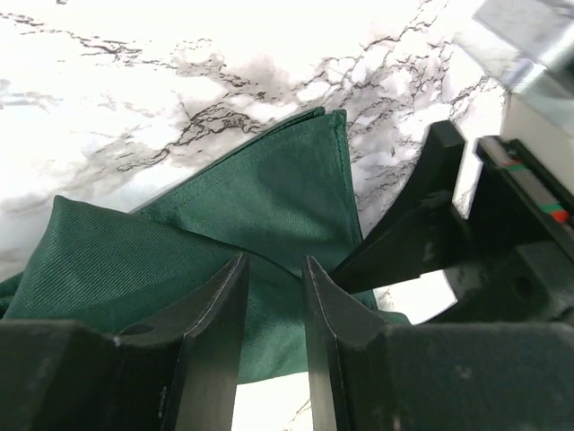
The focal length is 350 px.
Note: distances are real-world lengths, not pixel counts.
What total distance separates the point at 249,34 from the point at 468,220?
136mm

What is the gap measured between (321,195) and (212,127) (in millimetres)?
77

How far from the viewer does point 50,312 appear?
0.118 metres

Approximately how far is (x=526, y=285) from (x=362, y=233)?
0.136 metres

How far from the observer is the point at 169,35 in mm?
131

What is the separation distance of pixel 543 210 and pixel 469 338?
4.47 inches

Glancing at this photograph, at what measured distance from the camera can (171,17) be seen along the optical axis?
5.14 inches

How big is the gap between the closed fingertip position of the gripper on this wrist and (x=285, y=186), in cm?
4.9

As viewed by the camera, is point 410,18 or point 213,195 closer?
point 213,195

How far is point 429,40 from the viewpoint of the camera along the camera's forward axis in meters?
0.246

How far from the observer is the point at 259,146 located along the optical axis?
16.7 cm

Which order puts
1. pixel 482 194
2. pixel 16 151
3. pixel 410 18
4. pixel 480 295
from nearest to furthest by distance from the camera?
pixel 16 151 < pixel 480 295 < pixel 482 194 < pixel 410 18

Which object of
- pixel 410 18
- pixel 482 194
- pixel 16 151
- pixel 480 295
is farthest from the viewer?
pixel 410 18

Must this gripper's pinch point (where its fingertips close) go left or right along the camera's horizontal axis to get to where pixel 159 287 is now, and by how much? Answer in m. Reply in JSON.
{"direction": "left", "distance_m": 0.047}

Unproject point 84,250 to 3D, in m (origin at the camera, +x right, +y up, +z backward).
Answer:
(-0.072, -0.011, -0.123)

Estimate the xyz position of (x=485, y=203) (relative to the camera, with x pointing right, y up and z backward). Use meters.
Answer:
(0.086, 0.007, -0.152)

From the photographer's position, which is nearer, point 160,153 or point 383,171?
point 160,153

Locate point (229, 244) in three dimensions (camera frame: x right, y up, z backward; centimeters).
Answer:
(-2.9, -1.2, -16.8)

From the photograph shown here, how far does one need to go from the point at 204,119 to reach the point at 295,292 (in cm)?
10.6

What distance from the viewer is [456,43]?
272mm

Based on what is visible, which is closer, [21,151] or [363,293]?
[21,151]

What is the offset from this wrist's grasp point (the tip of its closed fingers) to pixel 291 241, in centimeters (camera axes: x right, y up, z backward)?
(0.7, 0.7, -4.4)

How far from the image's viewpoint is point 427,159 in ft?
0.553

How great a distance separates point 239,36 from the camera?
15.0 centimetres

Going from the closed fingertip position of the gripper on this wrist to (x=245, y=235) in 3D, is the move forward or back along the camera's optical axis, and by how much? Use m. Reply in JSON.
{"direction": "forward", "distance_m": 0.024}

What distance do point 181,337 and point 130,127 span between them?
9.3cm

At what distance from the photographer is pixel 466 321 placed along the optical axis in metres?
0.136
